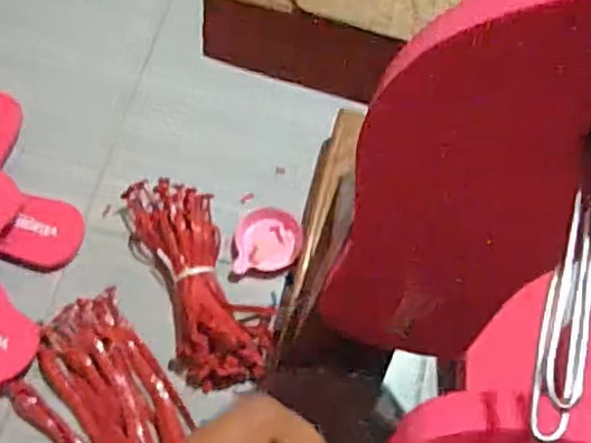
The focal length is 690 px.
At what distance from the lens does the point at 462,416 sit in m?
0.176

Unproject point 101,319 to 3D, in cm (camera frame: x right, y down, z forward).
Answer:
(-19.8, 10.0, 70.4)

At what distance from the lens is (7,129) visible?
2.544 ft

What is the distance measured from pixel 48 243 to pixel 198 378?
0.214 m

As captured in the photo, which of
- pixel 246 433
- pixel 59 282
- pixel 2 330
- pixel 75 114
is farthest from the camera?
pixel 59 282

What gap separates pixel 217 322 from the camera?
0.686m

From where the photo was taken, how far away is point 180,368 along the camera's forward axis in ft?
2.326

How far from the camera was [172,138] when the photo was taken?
2.668 feet

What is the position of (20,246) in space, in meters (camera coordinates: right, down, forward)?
(-0.282, 0.026, 0.708)

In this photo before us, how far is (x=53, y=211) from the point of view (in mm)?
737

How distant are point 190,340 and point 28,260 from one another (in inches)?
7.39

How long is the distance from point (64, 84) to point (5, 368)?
0.324 metres

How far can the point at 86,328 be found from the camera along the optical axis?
0.701 m

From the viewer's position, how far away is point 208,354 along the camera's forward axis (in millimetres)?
682

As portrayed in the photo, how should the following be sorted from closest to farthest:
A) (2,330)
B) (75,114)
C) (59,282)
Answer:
(2,330) → (75,114) → (59,282)

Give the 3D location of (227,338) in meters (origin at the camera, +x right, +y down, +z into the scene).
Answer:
(-0.067, 0.115, 0.680)

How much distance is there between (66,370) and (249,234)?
0.234 metres

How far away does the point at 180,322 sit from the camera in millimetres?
694

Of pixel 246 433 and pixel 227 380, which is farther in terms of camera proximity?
pixel 227 380

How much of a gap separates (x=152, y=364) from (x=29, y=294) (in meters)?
0.260

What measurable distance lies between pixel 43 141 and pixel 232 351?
33.3 cm

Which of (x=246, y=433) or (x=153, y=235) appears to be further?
(x=153, y=235)

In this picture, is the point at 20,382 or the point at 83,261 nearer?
the point at 20,382
